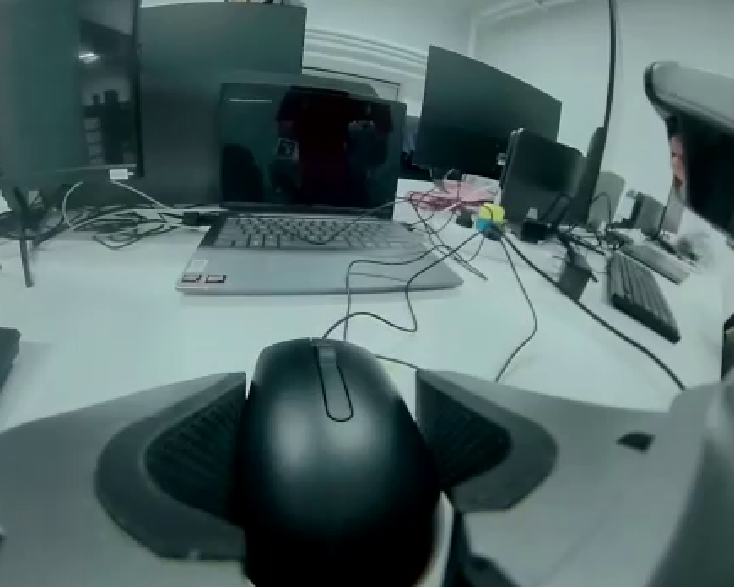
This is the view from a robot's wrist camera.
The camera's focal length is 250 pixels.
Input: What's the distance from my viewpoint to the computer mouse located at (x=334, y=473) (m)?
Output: 0.08 metres.
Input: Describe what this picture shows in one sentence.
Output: A gripper holds a black computer mouse above a white desk with an open laptop, several monitors, keyboards and tangled cables.
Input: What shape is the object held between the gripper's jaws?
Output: It is a smooth, rounded oval.
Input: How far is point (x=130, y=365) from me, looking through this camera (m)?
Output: 0.14 metres.
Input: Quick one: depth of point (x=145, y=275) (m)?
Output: 0.22 metres.
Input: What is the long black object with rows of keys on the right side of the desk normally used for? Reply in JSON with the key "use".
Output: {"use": "typing text and commands into a computer"}
